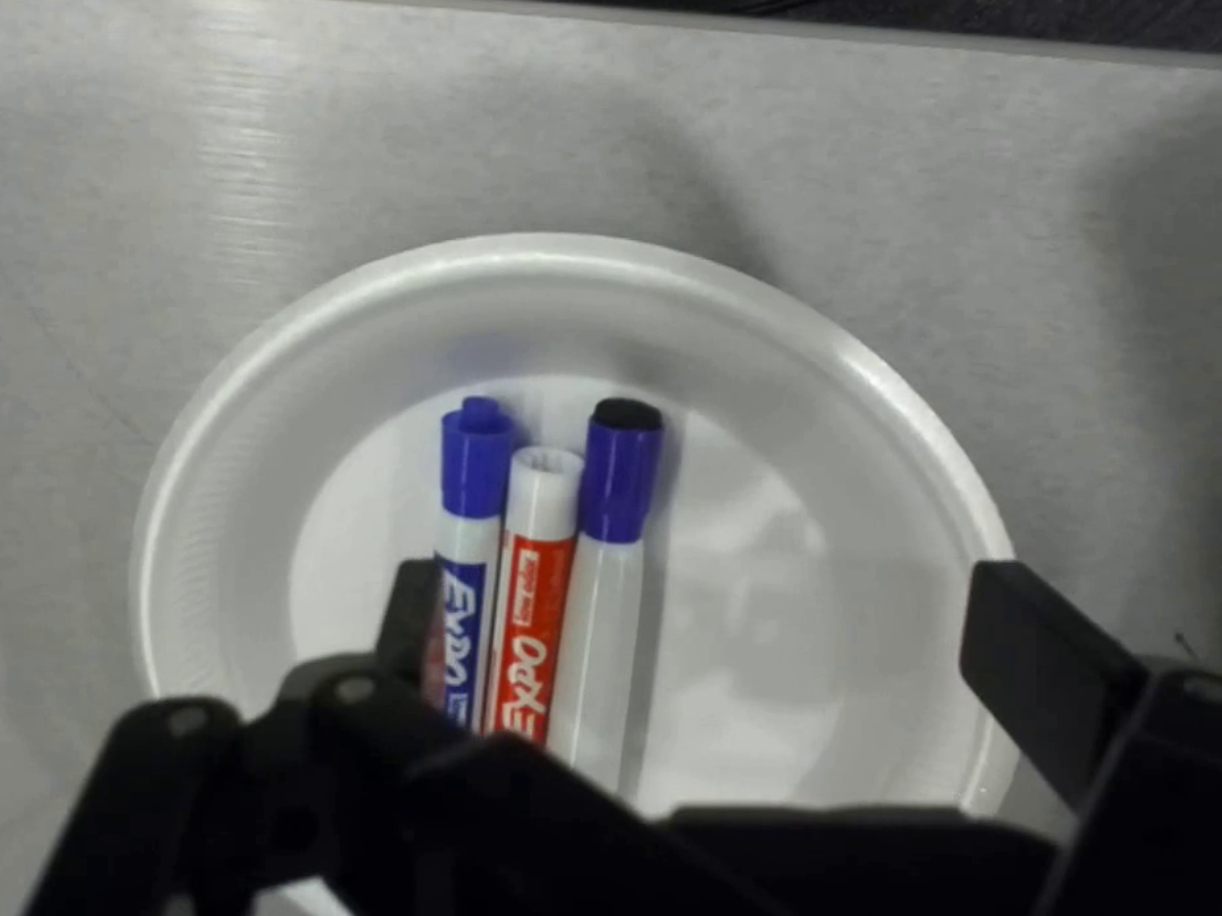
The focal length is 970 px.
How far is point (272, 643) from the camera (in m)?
0.278
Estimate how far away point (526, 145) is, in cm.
22.1
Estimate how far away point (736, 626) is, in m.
0.254
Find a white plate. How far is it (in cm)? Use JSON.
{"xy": [220, 388], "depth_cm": 22.9}
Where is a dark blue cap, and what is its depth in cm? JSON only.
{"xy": [620, 481], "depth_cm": 22.6}
